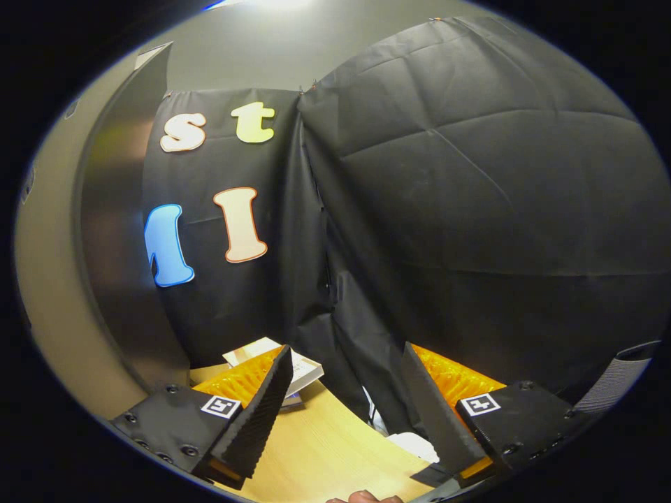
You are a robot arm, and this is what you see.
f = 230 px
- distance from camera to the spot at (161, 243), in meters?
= 0.552
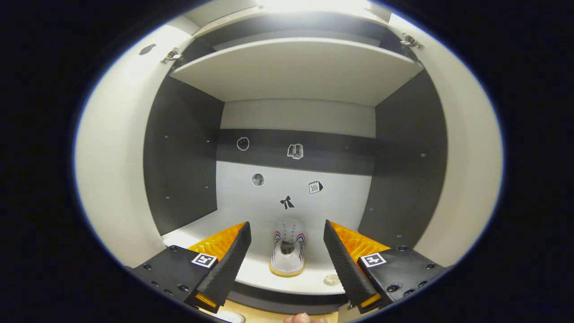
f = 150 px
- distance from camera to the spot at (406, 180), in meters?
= 0.195
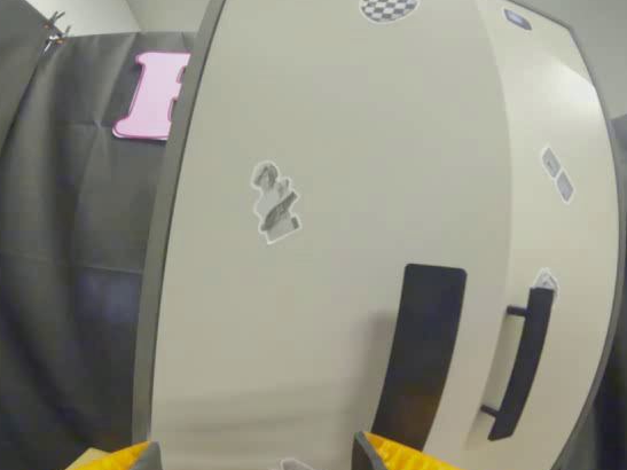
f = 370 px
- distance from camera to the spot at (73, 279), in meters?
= 0.753
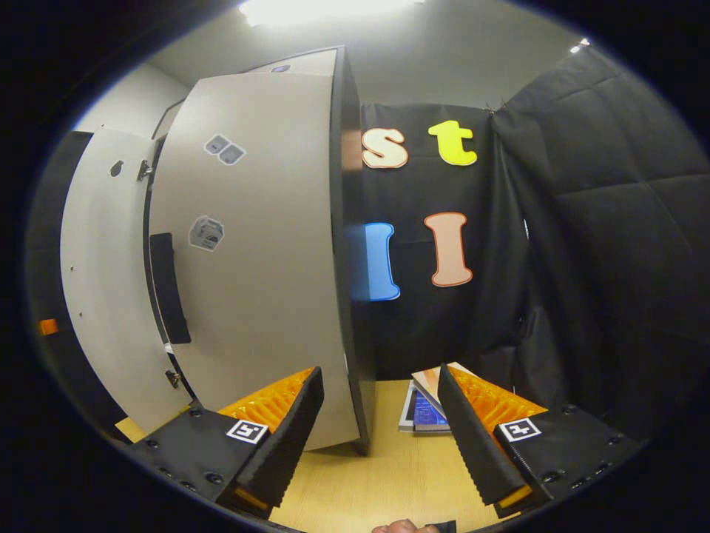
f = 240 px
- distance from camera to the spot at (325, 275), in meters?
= 0.313
